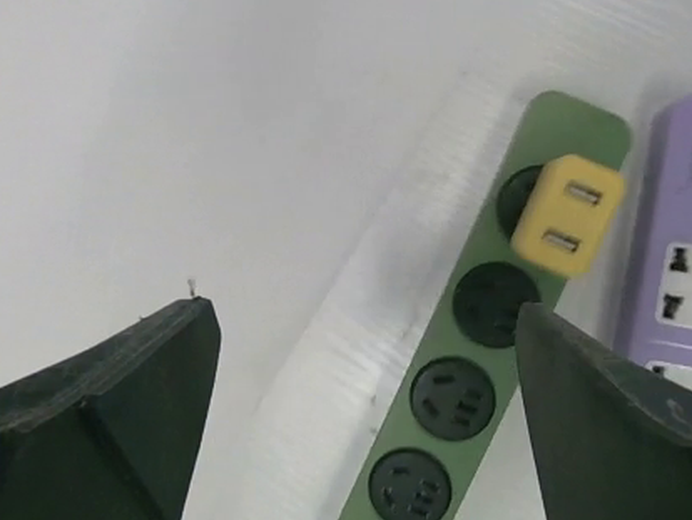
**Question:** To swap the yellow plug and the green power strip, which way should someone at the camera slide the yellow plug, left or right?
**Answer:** left

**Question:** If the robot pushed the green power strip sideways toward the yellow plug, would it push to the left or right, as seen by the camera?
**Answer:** right

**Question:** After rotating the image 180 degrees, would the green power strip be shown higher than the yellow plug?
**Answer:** yes

